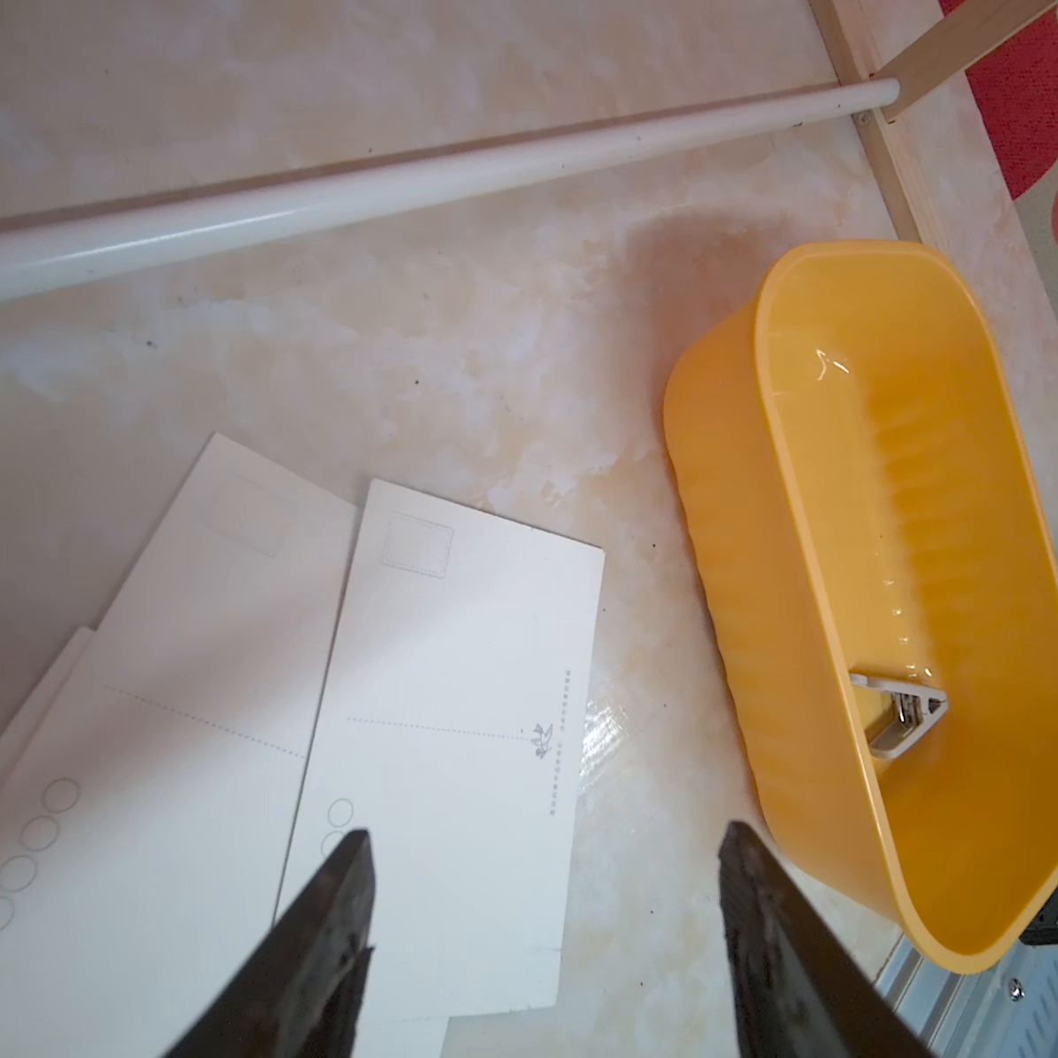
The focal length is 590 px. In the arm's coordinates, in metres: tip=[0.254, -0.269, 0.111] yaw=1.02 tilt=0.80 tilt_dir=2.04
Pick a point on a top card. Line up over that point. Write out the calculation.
Top card: pixel (447, 659)
Going straight down, the gripper lands at: (386, 754)
Gap right in the picture ≈ 0.019 m
Gap up in the picture ≈ 0.026 m
Picture right, in the arm's axes = (cos(yaw), sin(yaw)) = (cos(1.02), sin(1.02)) = (0.523, 0.852)
Picture up, in the arm's axes = (-sin(yaw), cos(yaw)) = (-0.852, 0.523)
Move = gap right · picture right + gap up · picture up = 0.019 · (0.523, 0.852) + 0.026 · (-0.852, 0.523) = (-0.012, 0.030) m
Target = tip + move = (0.254, -0.269) + (-0.012, 0.030) = (0.242, -0.239) m
Distance to move = √((-0.012)² + 0.030²) = 0.032 m
Already lined up (within 0.02 m)? 0.032 ≥ 0.02, so no
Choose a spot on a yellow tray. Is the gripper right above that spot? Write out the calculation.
Yellow tray: pixel (896, 458)
Going straight down, the gripper lands at: (386, 754)
Gap right in the picture ≈ 0.253 m
Gap up in the picture ≈ 0.117 m
Picture right, in the arm's axes = (cos(yaw), sin(yaw)) = (cos(1.02), sin(1.02)) = (0.523, 0.852)
Picture up, in the arm's axes = (-sin(yaw), cos(yaw)) = (-0.852, 0.523)
Move = gap right · picture right + gap up · picture up = 0.253 · (0.523, 0.852) + 0.117 · (-0.852, 0.523) = (0.033, 0.277) m
Target = tip + move = (0.254, -0.269) + (0.033, 0.277) = (0.287, 0.008) m
Distance to move = √(0.033² + 0.277²) = 0.279 m
Lined up (within 0.02 m)? 0.279 ≥ 0.02, so no
